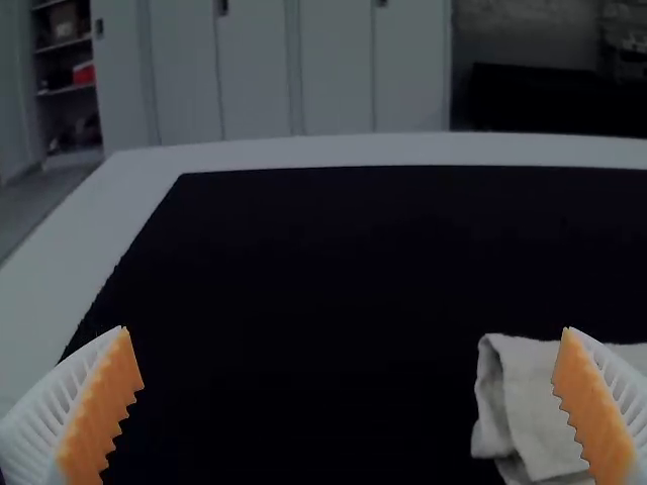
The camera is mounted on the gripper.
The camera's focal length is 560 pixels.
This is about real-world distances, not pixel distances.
From the spot at <123, 70> to the spot at <83, 131> it is 1.00 meters.
The distance from the camera to the spot at <232, 50> is 3.28 meters.
From where the picture was taken, the spot at <16, 123> is about 3.25 meters away.
Ranking the spot at <530, 460> and the spot at <482, 21> by depth, the farther comes out as the spot at <482, 21>.
Relative to the camera, the spot at <523, 239> sits at a depth of 0.62 meters.
From the camera's viewpoint, the closer of the spot at <123, 70> and the spot at <83, 131> is the spot at <123, 70>.
